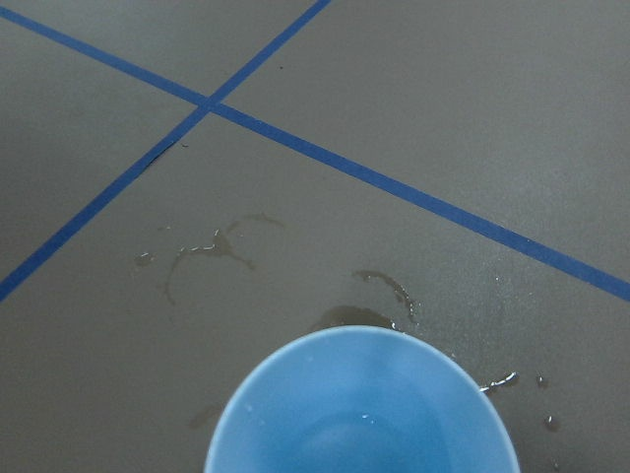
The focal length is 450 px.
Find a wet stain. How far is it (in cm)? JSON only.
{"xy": [211, 411], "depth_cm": 20.0}
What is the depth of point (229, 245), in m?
0.247
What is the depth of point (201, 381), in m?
0.207
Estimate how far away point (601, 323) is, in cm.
21.3
